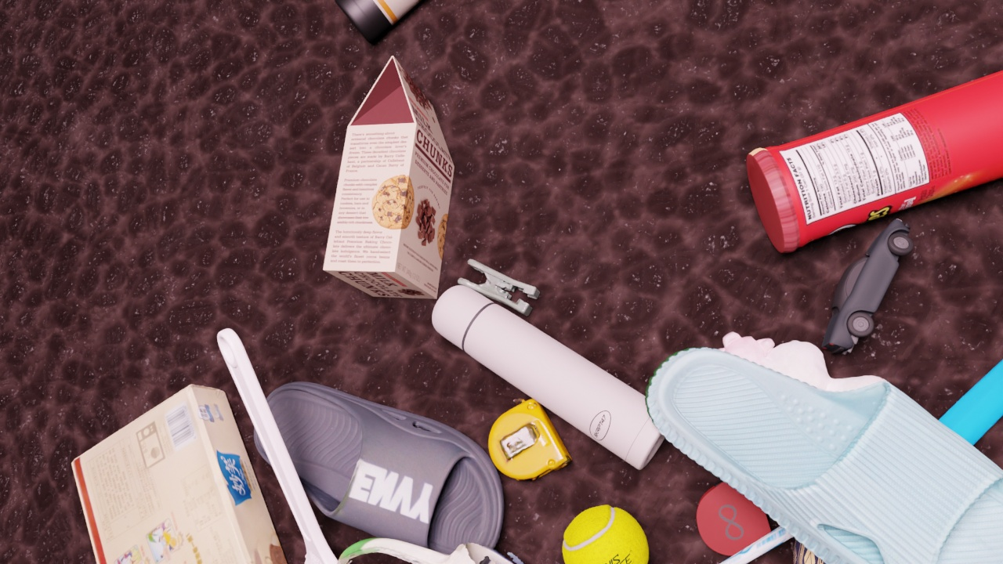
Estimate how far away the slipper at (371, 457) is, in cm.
62.6
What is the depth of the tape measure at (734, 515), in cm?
55.5
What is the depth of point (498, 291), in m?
0.651
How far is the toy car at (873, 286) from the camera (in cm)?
55.7
